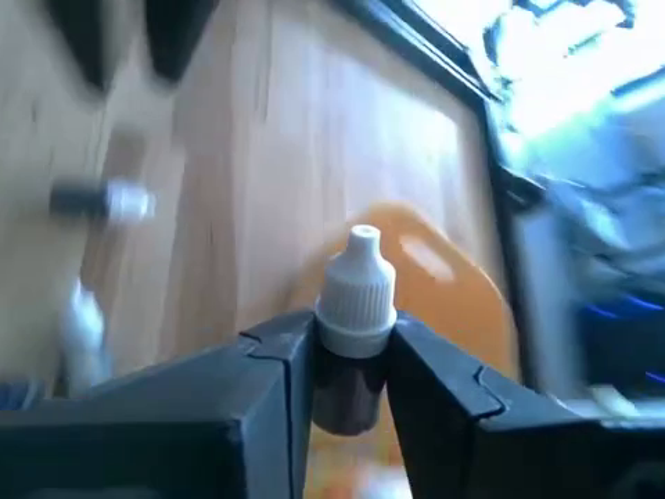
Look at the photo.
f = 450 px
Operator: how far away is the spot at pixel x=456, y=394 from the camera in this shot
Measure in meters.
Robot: about 0.066 m
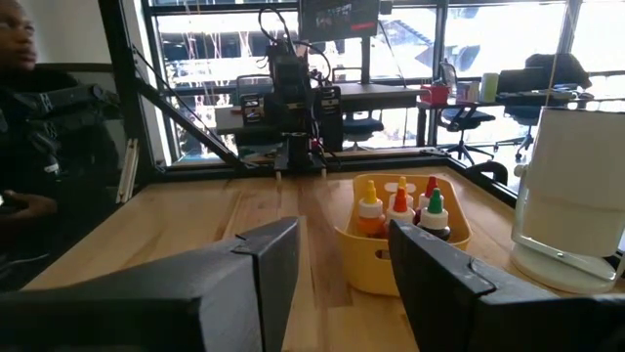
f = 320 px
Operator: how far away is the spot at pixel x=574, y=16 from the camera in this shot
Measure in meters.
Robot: about 3.039 m
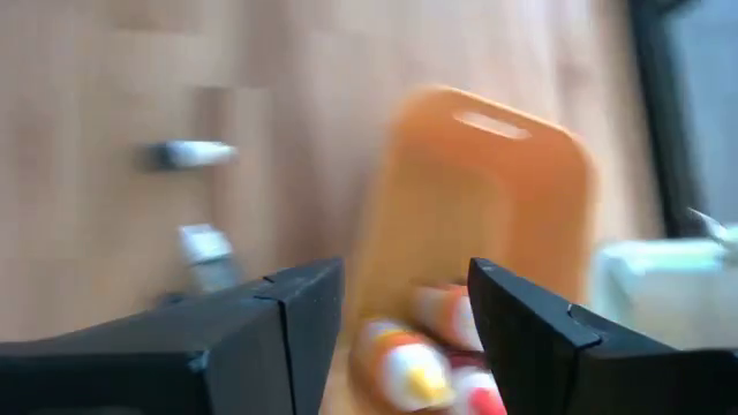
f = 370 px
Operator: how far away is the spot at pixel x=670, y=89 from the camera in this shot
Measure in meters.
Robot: about 0.366 m
